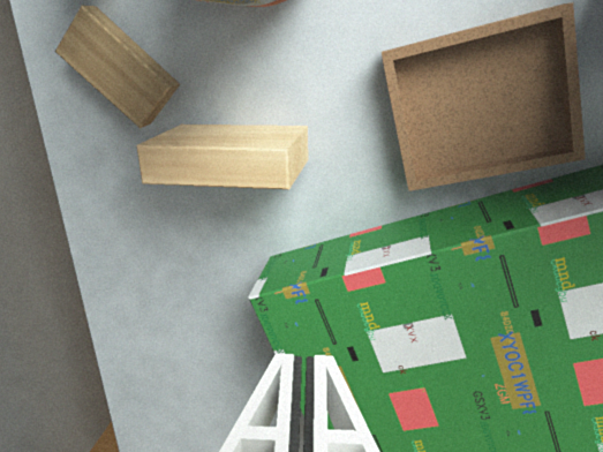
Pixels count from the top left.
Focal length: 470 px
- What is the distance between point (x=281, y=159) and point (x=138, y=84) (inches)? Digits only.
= 3.5
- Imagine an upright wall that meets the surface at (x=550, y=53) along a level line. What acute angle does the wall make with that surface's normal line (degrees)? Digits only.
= 0
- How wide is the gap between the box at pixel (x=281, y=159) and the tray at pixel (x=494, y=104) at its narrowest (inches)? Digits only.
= 1.6
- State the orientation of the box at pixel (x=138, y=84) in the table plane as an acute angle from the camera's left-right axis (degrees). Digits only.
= 42
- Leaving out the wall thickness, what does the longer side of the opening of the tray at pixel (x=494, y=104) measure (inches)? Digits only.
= 2.6
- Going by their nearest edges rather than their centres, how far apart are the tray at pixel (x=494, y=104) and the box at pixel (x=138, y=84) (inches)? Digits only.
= 3.9
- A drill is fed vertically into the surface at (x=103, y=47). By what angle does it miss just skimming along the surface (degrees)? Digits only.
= 90
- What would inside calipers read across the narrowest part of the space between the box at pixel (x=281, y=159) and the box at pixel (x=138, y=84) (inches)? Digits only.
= 0.5
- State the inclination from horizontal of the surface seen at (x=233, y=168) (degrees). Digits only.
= 0
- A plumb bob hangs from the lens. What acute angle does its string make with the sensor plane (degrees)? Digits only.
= 64
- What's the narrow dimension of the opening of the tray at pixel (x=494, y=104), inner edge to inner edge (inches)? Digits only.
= 2.2
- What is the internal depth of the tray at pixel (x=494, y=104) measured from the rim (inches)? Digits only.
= 0.3
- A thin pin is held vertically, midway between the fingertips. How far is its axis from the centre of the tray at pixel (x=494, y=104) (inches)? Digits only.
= 2.8
